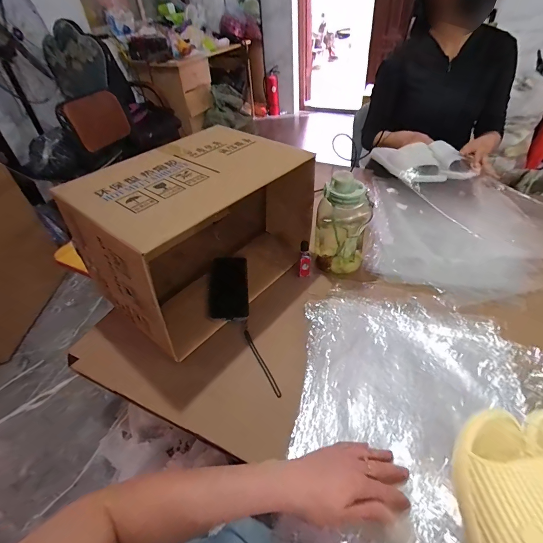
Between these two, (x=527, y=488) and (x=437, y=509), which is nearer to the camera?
(x=527, y=488)

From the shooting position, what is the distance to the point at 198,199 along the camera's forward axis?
0.510 meters

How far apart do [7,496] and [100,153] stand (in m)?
1.669

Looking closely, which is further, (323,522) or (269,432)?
(269,432)

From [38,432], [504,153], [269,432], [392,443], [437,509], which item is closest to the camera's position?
[437,509]

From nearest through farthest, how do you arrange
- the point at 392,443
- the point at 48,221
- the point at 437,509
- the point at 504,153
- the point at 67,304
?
the point at 437,509, the point at 392,443, the point at 67,304, the point at 48,221, the point at 504,153

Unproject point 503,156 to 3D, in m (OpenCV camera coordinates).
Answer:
(1.526, -0.758, 2.133)

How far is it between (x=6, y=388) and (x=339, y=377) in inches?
59.70

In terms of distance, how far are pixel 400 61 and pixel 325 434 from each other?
3.485 feet

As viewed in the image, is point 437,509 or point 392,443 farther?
point 392,443

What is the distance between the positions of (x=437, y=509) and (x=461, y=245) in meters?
0.584

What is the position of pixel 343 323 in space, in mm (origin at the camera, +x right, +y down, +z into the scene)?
(133, 95, 599)

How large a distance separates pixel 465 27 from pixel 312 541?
1.216 metres

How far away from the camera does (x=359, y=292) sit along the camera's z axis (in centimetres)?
67.2

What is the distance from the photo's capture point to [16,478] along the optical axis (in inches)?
42.95

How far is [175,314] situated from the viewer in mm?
635

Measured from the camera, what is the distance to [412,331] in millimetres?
581

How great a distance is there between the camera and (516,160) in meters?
2.151

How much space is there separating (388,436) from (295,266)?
0.381m

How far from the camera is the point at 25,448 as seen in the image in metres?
1.175

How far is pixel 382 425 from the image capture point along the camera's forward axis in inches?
18.92

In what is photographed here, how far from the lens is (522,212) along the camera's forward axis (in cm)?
82.8

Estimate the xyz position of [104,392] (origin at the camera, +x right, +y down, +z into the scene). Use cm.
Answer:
(-65.4, 47.3, 126.8)
